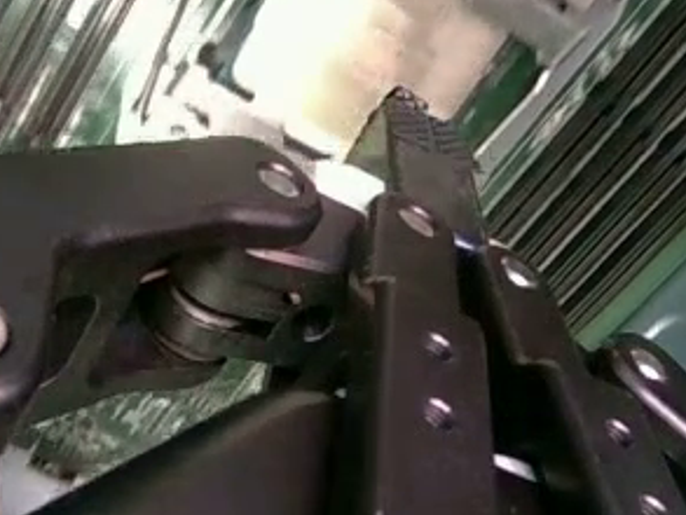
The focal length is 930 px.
whether the spot at pixel (59, 284) is farther from the viewer than the spot at pixel (249, 71)
Yes or no?
no

What's the difference between how far the spot at pixel (57, 31) is and how far the spot at pixel (441, 483) is from the camera? In centimetres, please.
10.6 centimetres more distance.

Estimate the distance from the camera to the spot at pixel (417, 481). In centimetres, please.
The depth is 7.3 centimetres.

What is the distance between the camera and the spot at pixel (155, 211)? In centimetres, please.
The spot at pixel (155, 211) sits about 9.5 centimetres away.

how far is it the spot at pixel (249, 71) to the spot at pixel (155, 211)
In centimetres, please.
About 9.0 centimetres, straight-line.

Give an estimate of the distance between the spot at pixel (417, 481) and the spot at pixel (441, 483). In centimetres, please.
0.2 centimetres or so.

What's the straight distance from the spot at pixel (57, 31) over to the spot at pixel (129, 347)? In centimetres, please.
About 9.7 centimetres apart.

